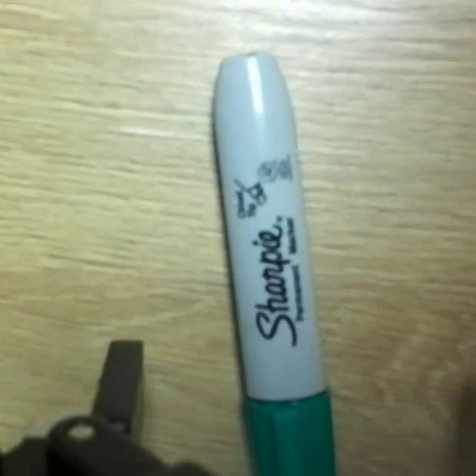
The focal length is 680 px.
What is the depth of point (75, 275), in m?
0.196
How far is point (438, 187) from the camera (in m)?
0.184
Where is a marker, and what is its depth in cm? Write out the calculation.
Pixel: (287, 400)
Endpoints: (233, 292), (312, 284)
Size in the image = sqrt((312 - 233)**2 + (292 - 284)**2) = 79 px
True size ~ 2.1 cm
Distance from the camera = focal length * true size / size in the image = 680 * 2.1 / 79 = 18.1 cm
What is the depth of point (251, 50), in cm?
17.9
